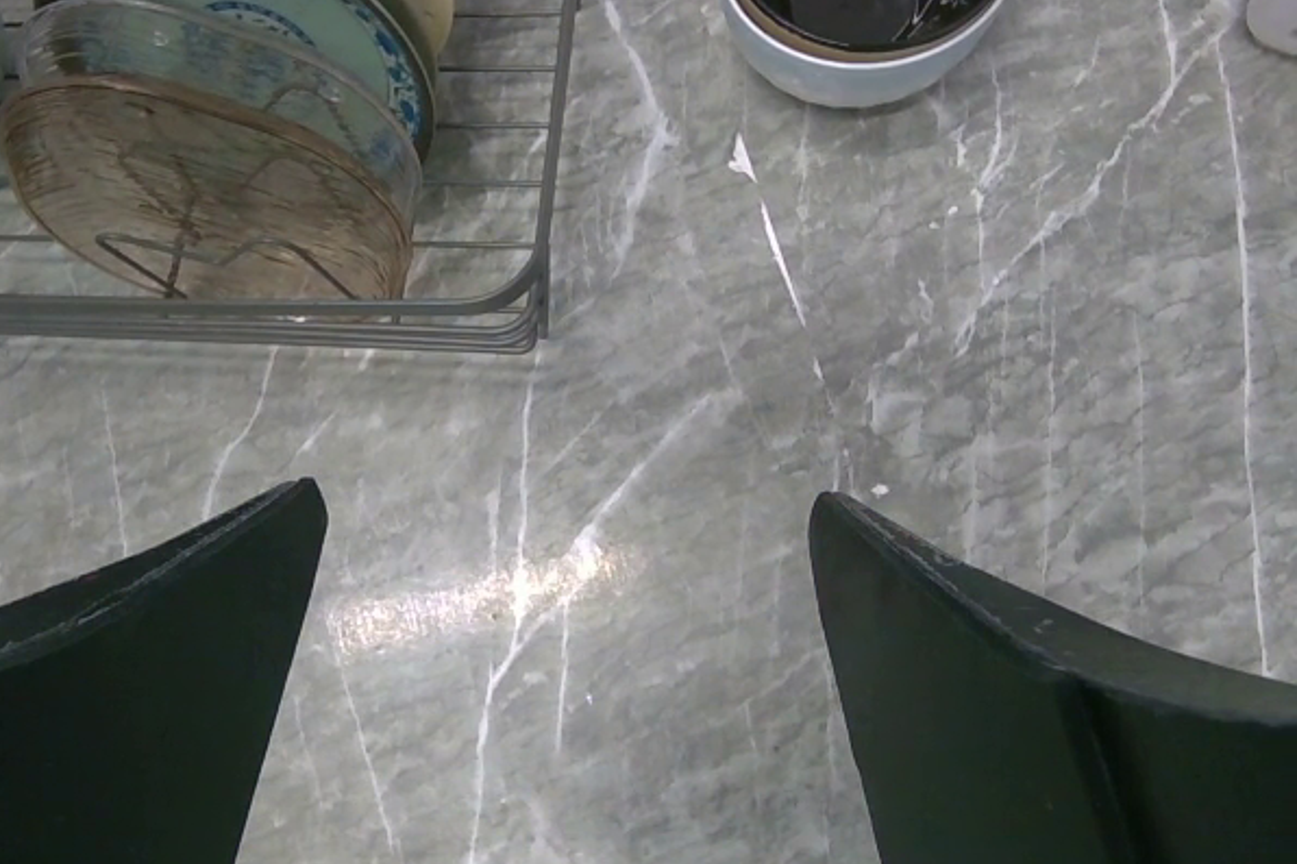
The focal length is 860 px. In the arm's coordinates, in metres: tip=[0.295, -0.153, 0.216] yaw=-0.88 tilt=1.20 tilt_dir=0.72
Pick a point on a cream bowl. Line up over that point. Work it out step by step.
Cream bowl: at (830, 83)
Where the gripper would land: (628, 610)
Error right in the picture: about 0.085 m
Error up in the picture: about 0.200 m
Picture right, in the arm's axes = (cos(yaw), sin(yaw)) = (cos(-0.88), sin(-0.88)) = (0.637, -0.771)
Picture up, in the arm's axes = (-sin(yaw), cos(yaw)) = (0.771, 0.637)
Move = error right * picture right + error up * picture up = 0.085 * (0.637, -0.771) + 0.200 * (0.771, 0.637) = (0.208, 0.062) m
Goal = tip + move = (0.295, -0.153) + (0.208, 0.062) = (0.503, -0.091) m
Length of the move = sqrt(0.208^2 + 0.062^2) = 0.217 m
Lined up before the move (within 0.02 m)? 0.217 >= 0.02, so no
